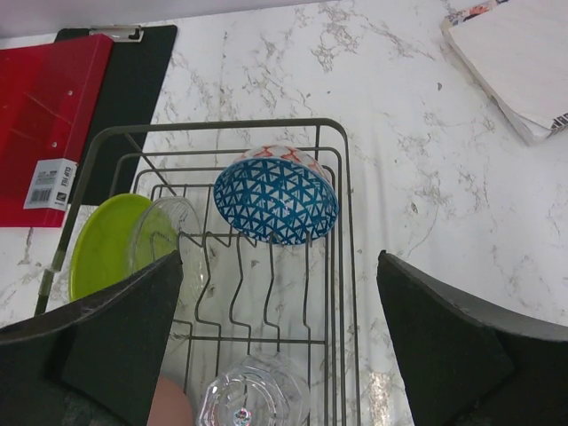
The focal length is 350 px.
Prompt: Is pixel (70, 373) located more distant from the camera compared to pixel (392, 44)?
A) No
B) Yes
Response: A

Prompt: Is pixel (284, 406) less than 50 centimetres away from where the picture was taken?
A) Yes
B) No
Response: A

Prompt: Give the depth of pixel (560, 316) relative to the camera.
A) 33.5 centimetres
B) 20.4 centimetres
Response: A

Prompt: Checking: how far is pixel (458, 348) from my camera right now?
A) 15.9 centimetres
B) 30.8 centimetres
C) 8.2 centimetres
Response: C

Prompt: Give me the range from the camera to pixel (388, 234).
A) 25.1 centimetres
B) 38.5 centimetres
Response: B

